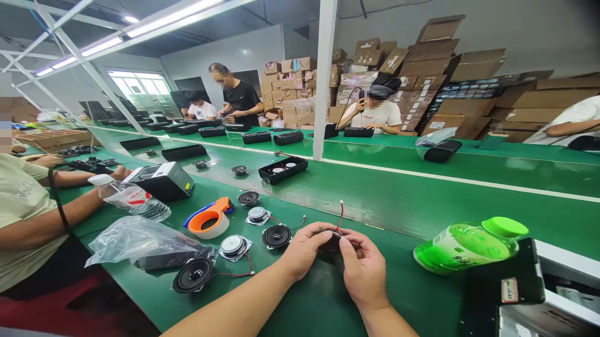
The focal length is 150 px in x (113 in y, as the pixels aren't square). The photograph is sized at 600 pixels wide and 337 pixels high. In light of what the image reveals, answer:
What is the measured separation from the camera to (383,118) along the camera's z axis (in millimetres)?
1286

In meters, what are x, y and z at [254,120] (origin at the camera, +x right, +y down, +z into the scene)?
(-0.494, -0.831, 1.792)

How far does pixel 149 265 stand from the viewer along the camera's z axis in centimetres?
32.7

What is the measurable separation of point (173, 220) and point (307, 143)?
3.478 feet

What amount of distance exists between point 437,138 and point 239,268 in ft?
4.322

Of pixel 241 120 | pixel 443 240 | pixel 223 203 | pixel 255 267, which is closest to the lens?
pixel 443 240

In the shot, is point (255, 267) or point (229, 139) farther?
point (229, 139)

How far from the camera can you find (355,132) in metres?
1.188

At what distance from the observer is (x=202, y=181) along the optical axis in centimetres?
65.4

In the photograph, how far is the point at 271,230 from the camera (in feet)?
1.219

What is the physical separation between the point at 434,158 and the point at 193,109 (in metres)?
3.147

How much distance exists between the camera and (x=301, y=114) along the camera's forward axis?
337.6 centimetres

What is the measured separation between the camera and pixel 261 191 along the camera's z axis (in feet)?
1.888

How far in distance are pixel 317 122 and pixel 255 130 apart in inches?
42.84

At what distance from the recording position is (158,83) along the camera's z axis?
19.250ft

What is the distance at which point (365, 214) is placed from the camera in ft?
1.478

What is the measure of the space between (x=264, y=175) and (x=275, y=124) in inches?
143.41

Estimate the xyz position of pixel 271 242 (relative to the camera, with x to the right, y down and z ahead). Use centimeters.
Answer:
(-5.6, 22.6, 34.7)

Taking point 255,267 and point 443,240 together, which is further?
point 255,267

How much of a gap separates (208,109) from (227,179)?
235.4 centimetres

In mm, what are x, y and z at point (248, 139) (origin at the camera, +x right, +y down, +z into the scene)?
(-362, -329, 1143)

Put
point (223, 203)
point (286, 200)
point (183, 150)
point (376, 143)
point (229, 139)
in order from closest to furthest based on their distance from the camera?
point (223, 203) → point (286, 200) → point (183, 150) → point (376, 143) → point (229, 139)

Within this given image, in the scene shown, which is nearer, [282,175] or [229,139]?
[282,175]
